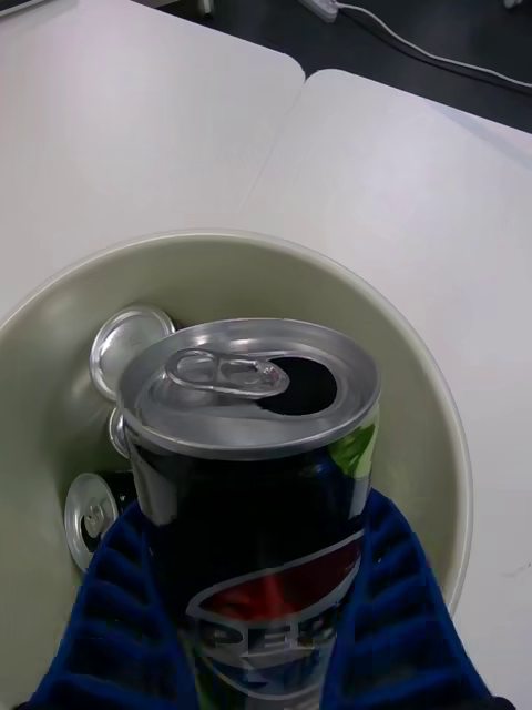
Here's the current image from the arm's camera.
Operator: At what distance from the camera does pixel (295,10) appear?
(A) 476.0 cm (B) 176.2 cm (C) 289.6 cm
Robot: B
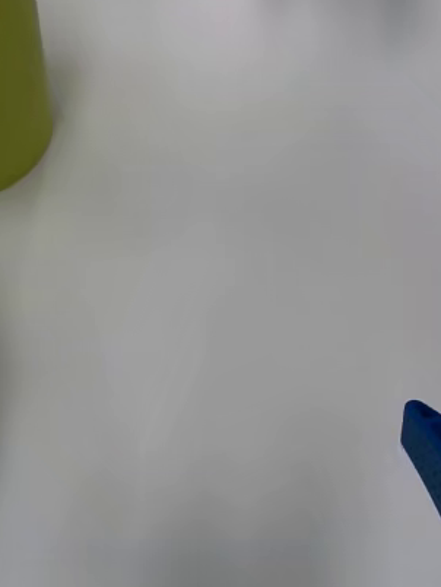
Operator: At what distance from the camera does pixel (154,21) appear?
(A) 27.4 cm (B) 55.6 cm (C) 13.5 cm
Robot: B
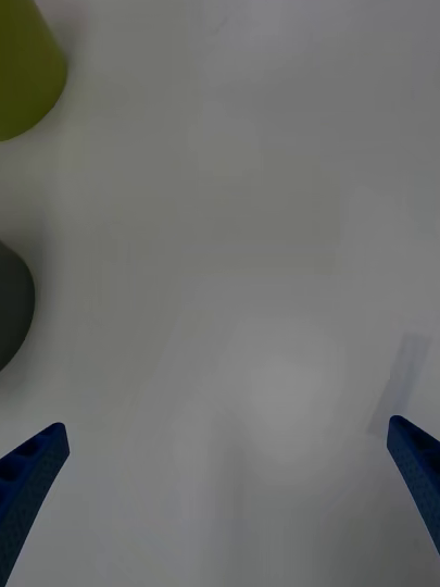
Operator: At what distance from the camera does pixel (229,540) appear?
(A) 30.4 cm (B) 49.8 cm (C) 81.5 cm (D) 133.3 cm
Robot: A
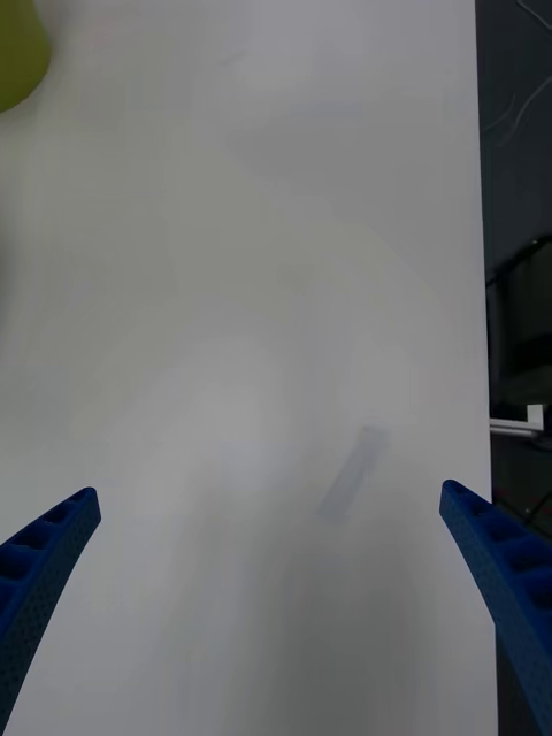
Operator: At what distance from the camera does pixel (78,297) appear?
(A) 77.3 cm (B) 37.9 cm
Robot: B
